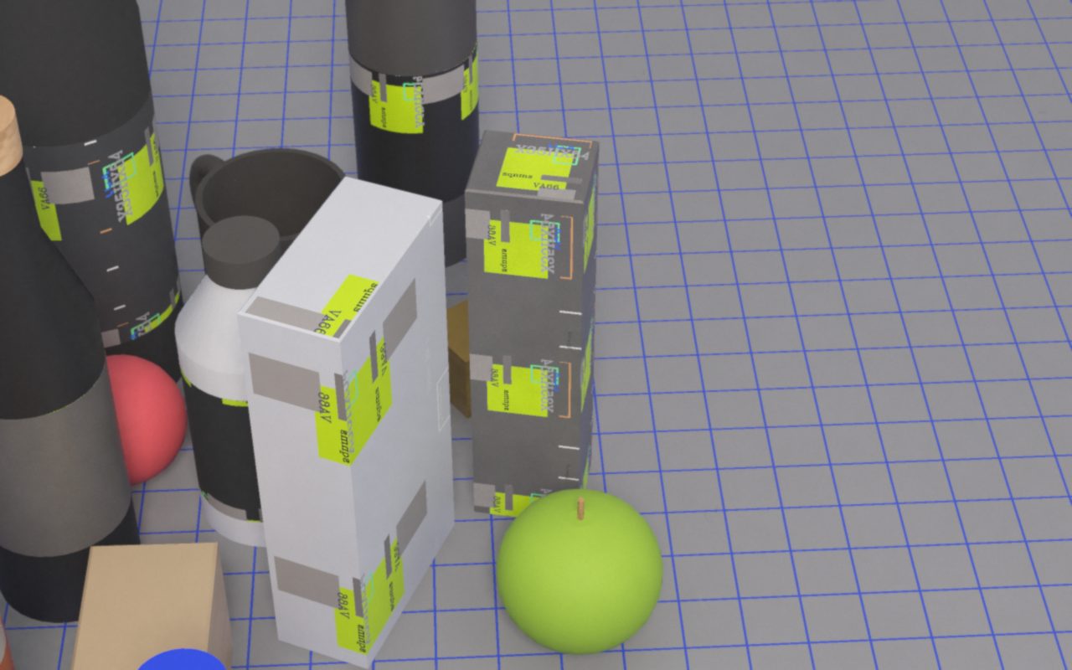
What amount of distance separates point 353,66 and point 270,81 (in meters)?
0.194

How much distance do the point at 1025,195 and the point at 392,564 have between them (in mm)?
422

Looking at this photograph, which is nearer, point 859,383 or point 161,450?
point 161,450

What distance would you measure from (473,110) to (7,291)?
0.295 meters

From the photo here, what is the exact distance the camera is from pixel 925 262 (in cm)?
101.2

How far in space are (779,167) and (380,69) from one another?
0.244 meters

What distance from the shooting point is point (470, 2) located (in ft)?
3.051

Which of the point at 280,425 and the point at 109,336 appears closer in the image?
the point at 280,425

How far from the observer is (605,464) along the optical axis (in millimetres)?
907

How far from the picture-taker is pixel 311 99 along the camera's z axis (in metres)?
1.118

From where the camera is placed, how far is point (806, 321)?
979 mm

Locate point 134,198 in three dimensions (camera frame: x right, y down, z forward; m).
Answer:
(-0.170, -0.058, 0.868)

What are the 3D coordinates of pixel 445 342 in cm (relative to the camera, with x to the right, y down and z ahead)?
(-3.6, 0.3, 80.7)

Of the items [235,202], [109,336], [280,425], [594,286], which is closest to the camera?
[280,425]

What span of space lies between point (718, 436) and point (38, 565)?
30.2 cm

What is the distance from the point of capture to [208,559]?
2.561ft

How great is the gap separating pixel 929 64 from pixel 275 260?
0.486 m

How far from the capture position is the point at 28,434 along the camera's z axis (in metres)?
0.768

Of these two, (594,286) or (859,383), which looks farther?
(859,383)

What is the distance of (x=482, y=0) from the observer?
3.913 ft

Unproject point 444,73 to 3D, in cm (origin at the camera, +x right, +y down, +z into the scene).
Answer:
(-4.2, -11.9, 93.5)

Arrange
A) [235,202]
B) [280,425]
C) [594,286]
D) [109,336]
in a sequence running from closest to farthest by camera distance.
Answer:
[280,425] < [594,286] < [109,336] < [235,202]

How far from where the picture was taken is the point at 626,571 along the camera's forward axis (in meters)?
0.791
